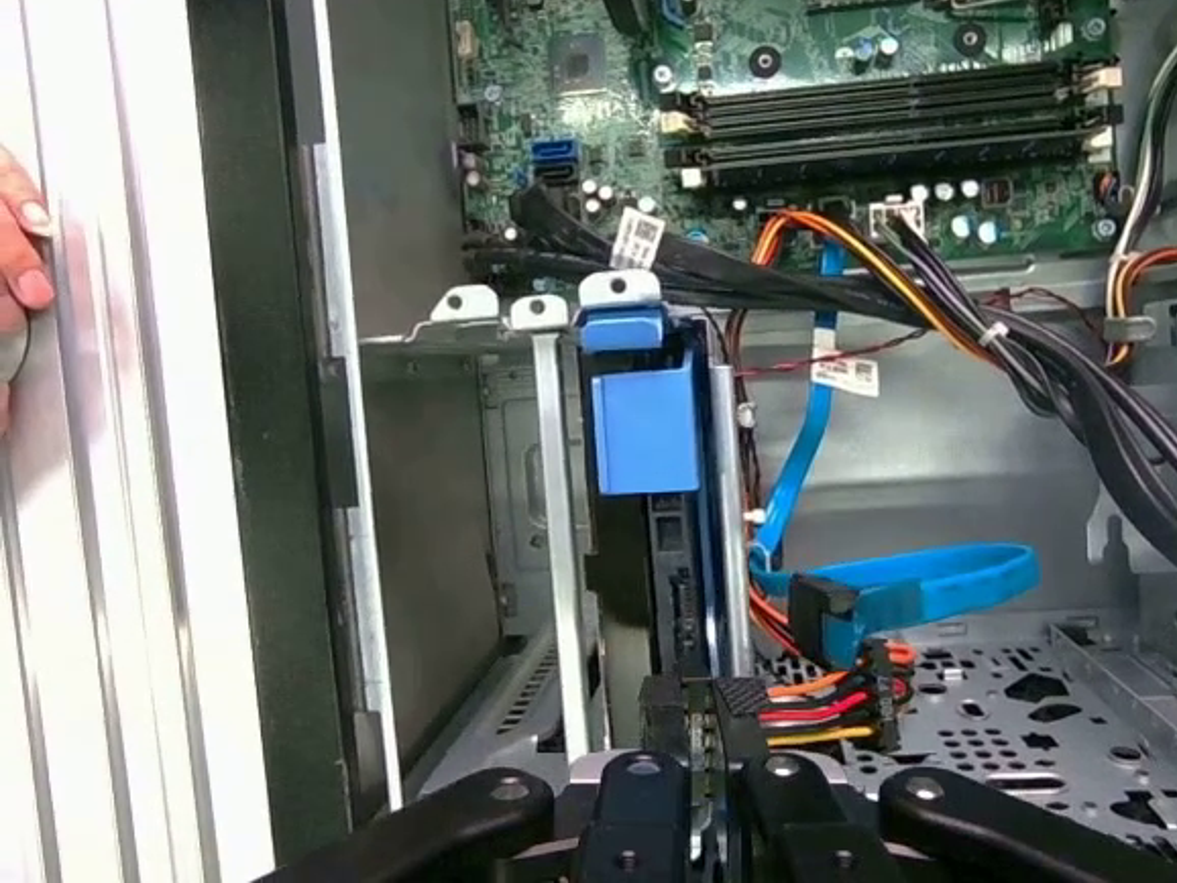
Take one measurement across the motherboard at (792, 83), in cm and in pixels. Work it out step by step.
True size ≈ 23.9 cm
Edges: (459, 83), (1118, 83)
Size in the image = 1118 − 459 = 659 px
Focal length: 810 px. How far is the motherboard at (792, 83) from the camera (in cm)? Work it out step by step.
Depth = focal length × true size / size in the image = 810 × 23.9 / 659 = 29.4 cm
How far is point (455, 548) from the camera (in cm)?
28.3
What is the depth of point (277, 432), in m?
0.165
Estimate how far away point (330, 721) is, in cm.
16.8
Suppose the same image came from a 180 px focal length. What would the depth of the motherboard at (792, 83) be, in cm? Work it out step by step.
Depth = focal length × true size / size in the image = 180 × 23.9 / 659 = 6.5 cm
